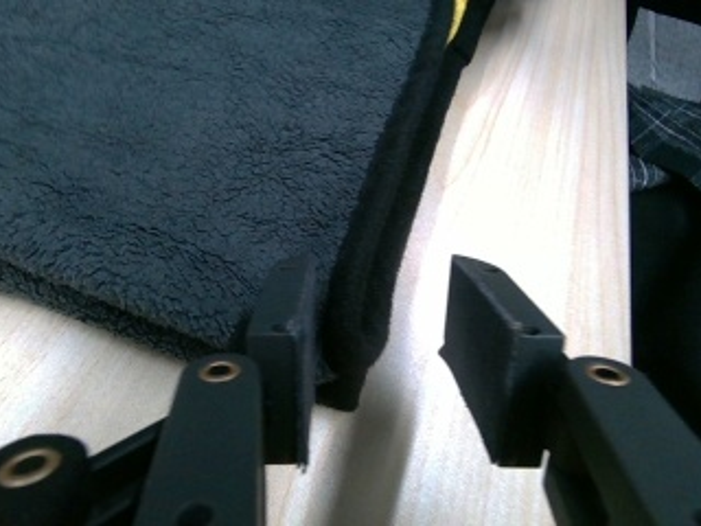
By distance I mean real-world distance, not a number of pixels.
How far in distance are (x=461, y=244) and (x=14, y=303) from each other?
12.8 centimetres

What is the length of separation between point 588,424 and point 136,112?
152 mm

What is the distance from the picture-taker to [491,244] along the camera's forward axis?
0.16 m

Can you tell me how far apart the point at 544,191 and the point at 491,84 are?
5.5 centimetres

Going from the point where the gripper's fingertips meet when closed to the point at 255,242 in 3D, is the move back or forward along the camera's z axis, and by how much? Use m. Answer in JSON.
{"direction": "forward", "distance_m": 0.020}

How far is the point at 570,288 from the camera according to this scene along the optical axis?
15.2 cm

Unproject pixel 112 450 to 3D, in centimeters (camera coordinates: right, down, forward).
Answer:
(-3.1, 2.4, 6.0)

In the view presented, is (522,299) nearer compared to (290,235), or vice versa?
(522,299)

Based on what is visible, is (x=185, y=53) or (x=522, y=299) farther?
(x=185, y=53)

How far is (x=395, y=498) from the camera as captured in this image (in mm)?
113

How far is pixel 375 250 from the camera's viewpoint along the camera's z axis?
13.7cm

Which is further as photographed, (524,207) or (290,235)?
(524,207)

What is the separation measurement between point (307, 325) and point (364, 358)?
0.95 inches

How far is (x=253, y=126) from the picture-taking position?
158mm

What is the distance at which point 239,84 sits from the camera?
0.17 meters

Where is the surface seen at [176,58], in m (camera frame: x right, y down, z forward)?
(-0.063, -0.074, 0.170)

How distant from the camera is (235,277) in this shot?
0.415 feet

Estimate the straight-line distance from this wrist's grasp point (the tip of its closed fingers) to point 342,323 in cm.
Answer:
1.8

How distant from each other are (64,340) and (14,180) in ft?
0.16

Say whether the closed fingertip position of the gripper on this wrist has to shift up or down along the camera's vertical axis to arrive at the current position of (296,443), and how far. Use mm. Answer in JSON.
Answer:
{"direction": "down", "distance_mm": 21}

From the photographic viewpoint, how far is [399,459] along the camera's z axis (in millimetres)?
118

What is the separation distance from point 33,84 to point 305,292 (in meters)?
0.13

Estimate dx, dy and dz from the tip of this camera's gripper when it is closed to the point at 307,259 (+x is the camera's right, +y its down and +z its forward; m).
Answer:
(-0.016, -0.008, -0.018)

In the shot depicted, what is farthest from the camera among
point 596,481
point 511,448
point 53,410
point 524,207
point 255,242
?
point 524,207

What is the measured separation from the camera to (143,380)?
0.12 metres

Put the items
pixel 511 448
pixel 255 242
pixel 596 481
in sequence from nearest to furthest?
pixel 596 481 → pixel 511 448 → pixel 255 242

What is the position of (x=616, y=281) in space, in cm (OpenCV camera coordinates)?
(8.7, 0.6, 15.6)
